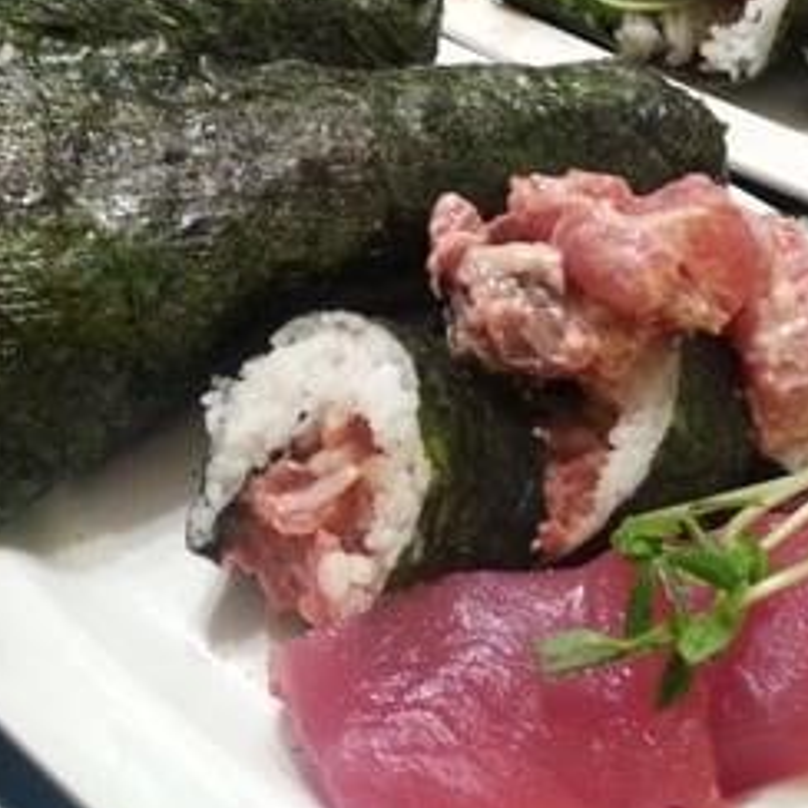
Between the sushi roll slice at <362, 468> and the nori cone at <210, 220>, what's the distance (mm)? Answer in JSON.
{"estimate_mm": 49}
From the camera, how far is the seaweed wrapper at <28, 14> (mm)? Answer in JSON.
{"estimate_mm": 417}
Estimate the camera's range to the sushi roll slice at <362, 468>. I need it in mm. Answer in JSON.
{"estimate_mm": 354}
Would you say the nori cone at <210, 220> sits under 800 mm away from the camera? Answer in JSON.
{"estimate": true}
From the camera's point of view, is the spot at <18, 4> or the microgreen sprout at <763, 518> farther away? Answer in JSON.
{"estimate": "spot at <18, 4>"}
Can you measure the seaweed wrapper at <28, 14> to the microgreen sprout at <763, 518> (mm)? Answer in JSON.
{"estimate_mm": 149}
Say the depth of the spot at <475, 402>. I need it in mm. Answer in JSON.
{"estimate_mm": 360}
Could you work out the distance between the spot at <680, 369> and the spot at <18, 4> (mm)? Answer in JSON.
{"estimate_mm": 131}
